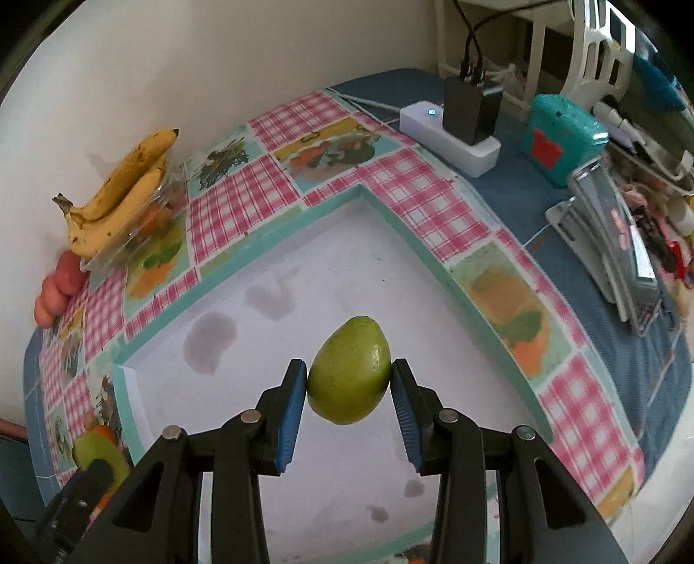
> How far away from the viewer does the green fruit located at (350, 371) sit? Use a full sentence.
The green fruit located at (350, 371) has a depth from the camera of 10.3 centimetres.
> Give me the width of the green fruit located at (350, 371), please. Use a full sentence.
The physical width of the green fruit located at (350, 371) comes out to 3.3 centimetres.
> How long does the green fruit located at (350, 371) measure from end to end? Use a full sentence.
Lengthwise, the green fruit located at (350, 371) comes in at around 4.7 centimetres.
